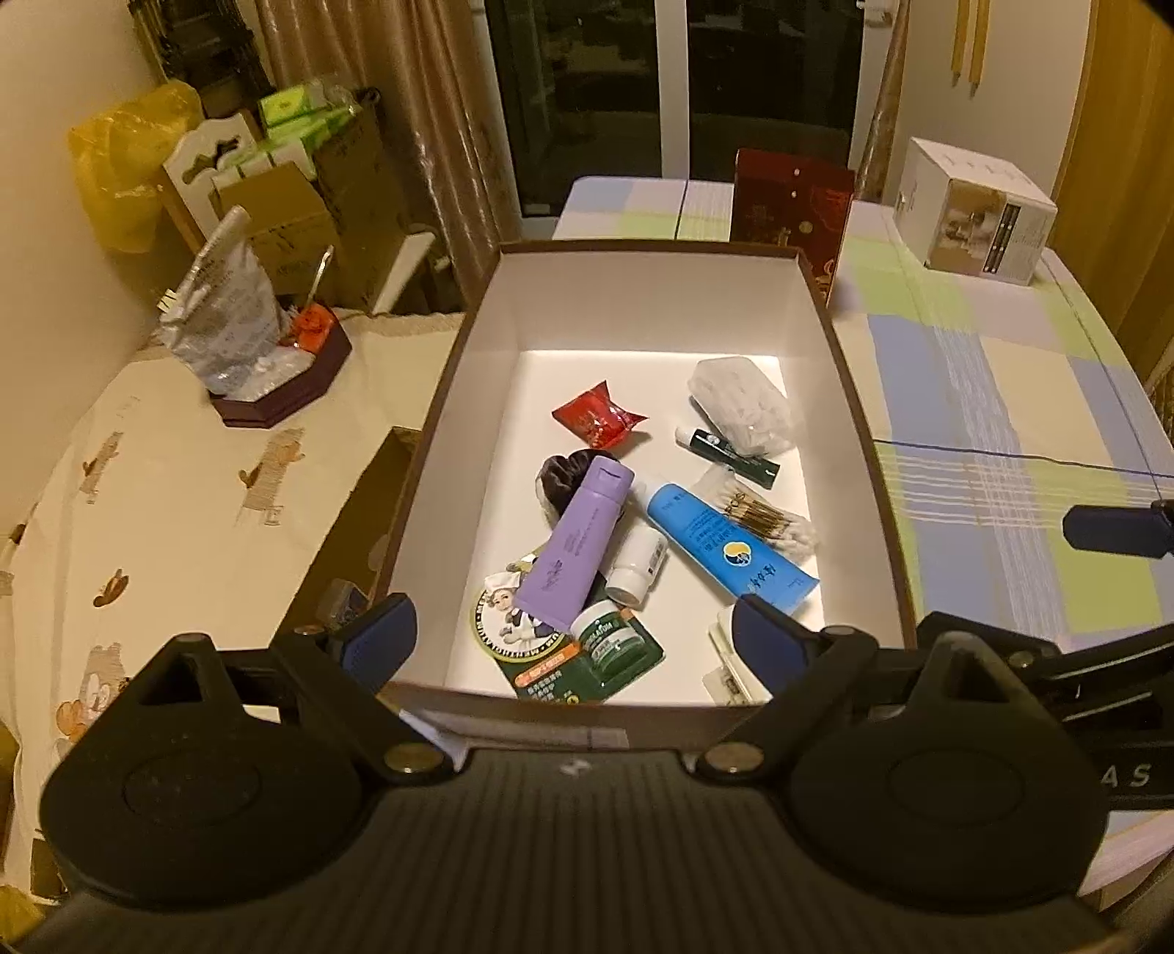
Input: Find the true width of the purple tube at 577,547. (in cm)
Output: About 3.5 cm.
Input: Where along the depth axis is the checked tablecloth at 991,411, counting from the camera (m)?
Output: 0.412 m.
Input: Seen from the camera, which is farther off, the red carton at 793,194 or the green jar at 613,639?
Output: The red carton is the more distant one.
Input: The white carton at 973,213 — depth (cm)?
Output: 47.1 cm.
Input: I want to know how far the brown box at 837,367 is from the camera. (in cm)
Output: Estimated at 30.3 cm.
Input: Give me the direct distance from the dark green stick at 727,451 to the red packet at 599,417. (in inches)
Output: About 3.9 in, straight-line.
